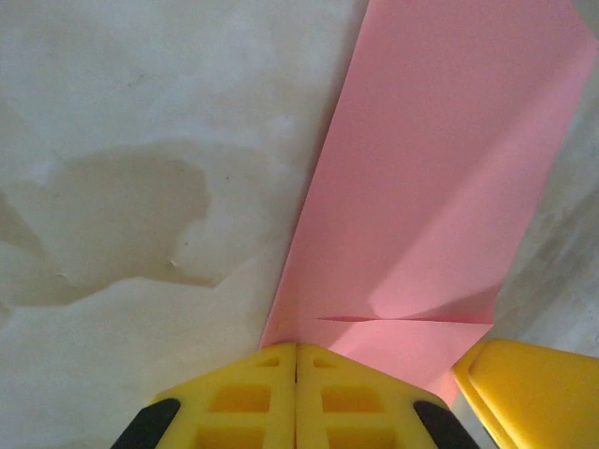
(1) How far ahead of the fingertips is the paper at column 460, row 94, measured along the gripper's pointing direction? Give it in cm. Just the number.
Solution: 3.3
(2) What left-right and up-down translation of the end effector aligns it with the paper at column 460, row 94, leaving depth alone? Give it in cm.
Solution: right: 4.3 / up: 6.1
